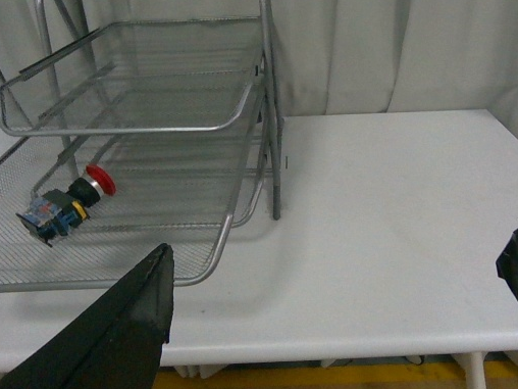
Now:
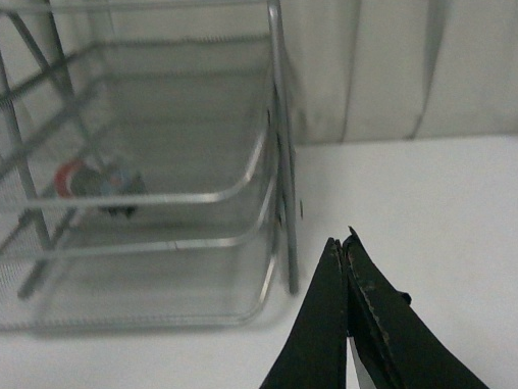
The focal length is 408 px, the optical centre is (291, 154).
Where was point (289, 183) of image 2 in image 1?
[274, 130]
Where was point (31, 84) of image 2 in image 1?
[67, 48]
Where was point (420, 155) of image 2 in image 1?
[391, 124]
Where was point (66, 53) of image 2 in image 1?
[91, 29]
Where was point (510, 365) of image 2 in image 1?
[440, 265]
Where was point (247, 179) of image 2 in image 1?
[239, 111]
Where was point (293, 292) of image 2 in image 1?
[276, 218]
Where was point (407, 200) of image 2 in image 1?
[375, 157]
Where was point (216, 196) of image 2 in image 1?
[217, 123]
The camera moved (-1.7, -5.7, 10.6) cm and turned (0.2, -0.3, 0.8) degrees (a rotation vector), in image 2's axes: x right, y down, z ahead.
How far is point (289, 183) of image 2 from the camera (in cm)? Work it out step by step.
In image 1: (274, 130)
Lens distortion: small
Without the rotation = (274, 130) rotated by (-0.2, 0.3, -0.8) degrees = (276, 132)
Disparity in y = 132 - 183 = -51 px
Pixels from centre = 132 - 154 = -22 px
Depth = (focal length · move down - pixels from centre · move ahead) / disparity = (408 · (-5.7) - (-22) · 10.6) / (-51) = (-2325.6 - (-233.2)) / (-51) = -2092.4 / (-51) = 41.0 cm
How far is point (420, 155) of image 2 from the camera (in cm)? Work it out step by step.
In image 1: (391, 124)
Lens distortion: small
Without the rotation = (391, 124) rotated by (-0.2, 0.3, -0.8) degrees = (393, 124)
Disparity in y = 124 - 155 = -31 px
Pixels from centre = 124 - 154 = -30 px
Depth = (focal length · move down - pixels from centre · move ahead) / disparity = (408 · (-5.7) - (-30) · 10.6) / (-31) = (-2325.6 - (-318)) / (-31) = -2007.6 / (-31) = 64.8 cm
